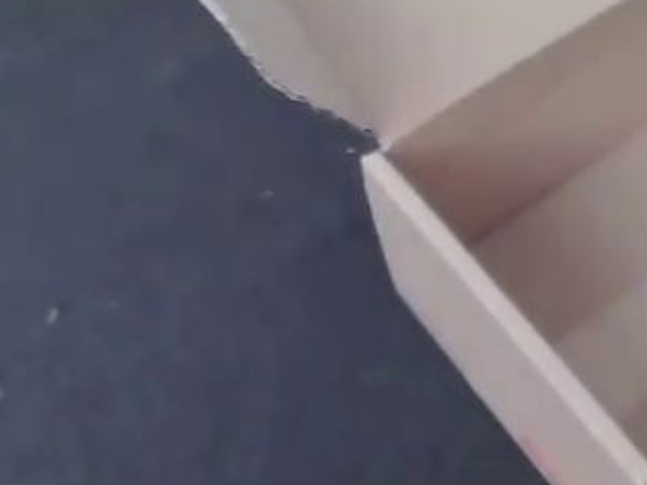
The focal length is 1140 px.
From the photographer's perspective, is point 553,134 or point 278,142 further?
point 278,142

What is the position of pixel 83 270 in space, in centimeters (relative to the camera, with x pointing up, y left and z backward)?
(-1.0, 9.2, -42.6)

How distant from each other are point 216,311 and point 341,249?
0.050 meters

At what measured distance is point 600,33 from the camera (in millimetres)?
345

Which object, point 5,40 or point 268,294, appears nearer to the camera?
point 268,294

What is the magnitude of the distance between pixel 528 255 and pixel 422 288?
5.6 cm

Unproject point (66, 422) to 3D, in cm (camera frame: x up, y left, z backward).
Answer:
(-6.4, 9.3, -39.7)

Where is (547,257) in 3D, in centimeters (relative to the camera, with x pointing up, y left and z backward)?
(-0.5, -7.9, -39.5)

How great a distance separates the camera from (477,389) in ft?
1.229

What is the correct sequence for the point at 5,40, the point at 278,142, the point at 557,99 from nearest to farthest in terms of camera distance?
the point at 557,99
the point at 278,142
the point at 5,40

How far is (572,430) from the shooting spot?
29.5 cm

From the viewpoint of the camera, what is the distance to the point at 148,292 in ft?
1.365

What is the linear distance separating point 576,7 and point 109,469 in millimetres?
221

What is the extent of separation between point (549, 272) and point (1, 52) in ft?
0.865

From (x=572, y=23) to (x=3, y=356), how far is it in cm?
23.9

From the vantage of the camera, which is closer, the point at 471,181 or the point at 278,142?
the point at 471,181

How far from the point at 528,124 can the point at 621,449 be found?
0.416 feet

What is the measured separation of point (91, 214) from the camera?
0.437 m

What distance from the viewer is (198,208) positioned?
0.430 meters

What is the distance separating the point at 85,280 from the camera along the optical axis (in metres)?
0.423

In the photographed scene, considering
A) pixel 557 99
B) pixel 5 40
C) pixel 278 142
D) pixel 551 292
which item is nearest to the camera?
pixel 557 99

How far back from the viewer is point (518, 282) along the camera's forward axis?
1.286 feet

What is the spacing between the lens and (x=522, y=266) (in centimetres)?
39.5
